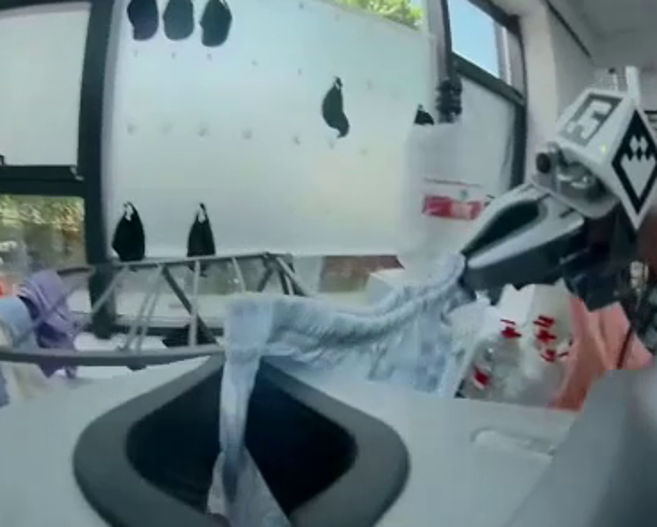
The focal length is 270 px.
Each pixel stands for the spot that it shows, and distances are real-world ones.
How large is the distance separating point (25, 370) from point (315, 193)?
1.22 meters

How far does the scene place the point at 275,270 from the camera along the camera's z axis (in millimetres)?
823

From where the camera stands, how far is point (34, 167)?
566mm

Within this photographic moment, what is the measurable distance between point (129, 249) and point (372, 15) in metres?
1.63

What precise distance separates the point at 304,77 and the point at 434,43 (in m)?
0.89

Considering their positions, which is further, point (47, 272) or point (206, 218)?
point (206, 218)

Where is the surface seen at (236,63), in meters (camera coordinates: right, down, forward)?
(-0.327, -0.823, 0.884)

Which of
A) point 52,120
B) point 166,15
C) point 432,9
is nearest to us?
point 52,120

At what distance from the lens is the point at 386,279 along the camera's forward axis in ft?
3.01

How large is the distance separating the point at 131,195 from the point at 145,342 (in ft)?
2.08

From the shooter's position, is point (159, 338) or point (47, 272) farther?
point (159, 338)

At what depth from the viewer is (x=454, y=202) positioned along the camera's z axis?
2.460ft

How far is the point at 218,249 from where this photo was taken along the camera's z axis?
3.628ft

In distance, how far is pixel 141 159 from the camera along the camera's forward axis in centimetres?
83.4

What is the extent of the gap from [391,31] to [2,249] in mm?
2232

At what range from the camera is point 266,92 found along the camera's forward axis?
3.229ft

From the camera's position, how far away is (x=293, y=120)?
107.9cm

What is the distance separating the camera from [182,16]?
696mm

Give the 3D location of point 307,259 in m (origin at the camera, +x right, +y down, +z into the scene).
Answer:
(-0.098, -0.016, 1.349)

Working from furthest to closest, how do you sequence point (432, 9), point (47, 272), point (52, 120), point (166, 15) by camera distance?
point (432, 9)
point (166, 15)
point (52, 120)
point (47, 272)

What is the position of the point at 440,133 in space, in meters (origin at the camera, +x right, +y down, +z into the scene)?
(0.326, -0.344, 0.719)

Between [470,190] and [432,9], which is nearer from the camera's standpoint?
[470,190]

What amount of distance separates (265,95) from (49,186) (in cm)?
96.9
